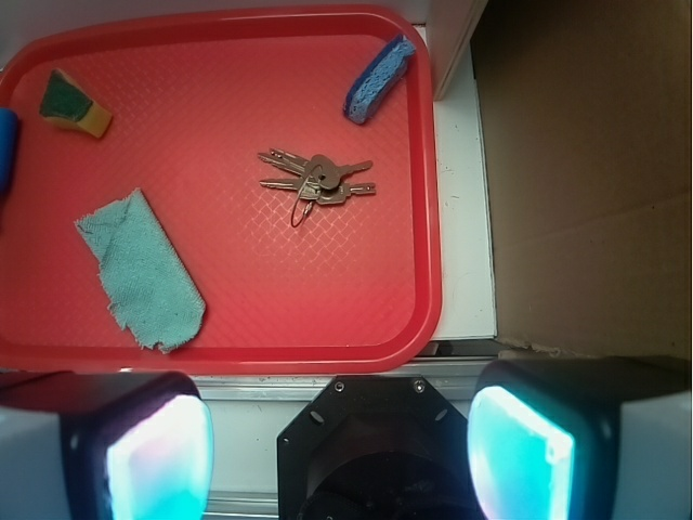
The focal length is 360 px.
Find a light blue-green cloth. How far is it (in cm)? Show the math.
Position in the image: (142, 270)
Edges: (101, 208), (179, 345)
Size in pixels = sqrt((179 - 101)^2 + (345 - 208)^2) = 158 px
True size ≈ 12.9 cm
Distance = focal length * true size / size in pixels = 360 * 12.9 / 158 = 29.4 cm
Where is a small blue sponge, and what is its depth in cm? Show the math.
Position in the image: (379, 78)
Edges: (349, 118), (407, 38)
Size in pixels = sqrt((407 - 349)^2 + (118 - 38)^2) = 99 px
True size ≈ 7.9 cm
Distance = focal length * true size / size in pixels = 360 * 7.9 / 99 = 28.7 cm
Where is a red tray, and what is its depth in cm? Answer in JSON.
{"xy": [427, 249], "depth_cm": 27.8}
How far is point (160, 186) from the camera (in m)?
0.295
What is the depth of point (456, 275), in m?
0.288
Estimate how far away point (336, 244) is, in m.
0.288
